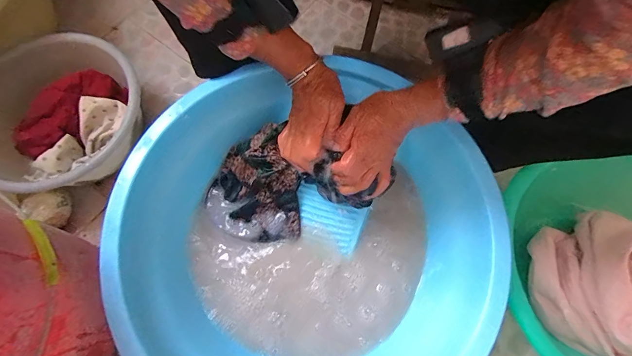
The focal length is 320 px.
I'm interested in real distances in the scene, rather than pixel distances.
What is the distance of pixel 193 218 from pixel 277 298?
0.587 feet

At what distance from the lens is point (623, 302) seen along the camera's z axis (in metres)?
0.396

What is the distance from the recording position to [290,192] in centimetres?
47.0

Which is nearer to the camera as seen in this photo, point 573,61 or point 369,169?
point 573,61

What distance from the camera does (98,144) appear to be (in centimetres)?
53.8

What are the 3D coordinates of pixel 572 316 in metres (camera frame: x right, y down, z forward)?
(0.363, 0.196, 0.450)

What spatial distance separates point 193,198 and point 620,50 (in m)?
0.501

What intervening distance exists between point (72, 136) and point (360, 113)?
19.03 inches

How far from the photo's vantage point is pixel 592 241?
1.505 ft

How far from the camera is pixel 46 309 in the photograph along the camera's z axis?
1.093 feet

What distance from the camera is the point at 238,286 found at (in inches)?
18.19

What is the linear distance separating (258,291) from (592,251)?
0.478 metres

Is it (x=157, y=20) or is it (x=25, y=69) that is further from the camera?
(x=157, y=20)

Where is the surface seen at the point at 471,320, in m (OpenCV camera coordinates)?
(0.179, 0.164, 0.366)

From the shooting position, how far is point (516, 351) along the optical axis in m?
0.484

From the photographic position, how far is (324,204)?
47.9 cm

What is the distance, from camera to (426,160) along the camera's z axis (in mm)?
480

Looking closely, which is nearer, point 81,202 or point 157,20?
point 81,202

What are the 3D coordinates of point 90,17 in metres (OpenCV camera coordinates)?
(-0.520, -0.369, 0.732)

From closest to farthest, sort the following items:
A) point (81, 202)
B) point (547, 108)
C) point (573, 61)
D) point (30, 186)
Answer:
point (573, 61)
point (547, 108)
point (30, 186)
point (81, 202)

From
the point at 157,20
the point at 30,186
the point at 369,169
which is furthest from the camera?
the point at 157,20

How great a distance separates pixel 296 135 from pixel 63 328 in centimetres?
34.5

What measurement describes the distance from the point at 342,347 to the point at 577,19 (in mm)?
441
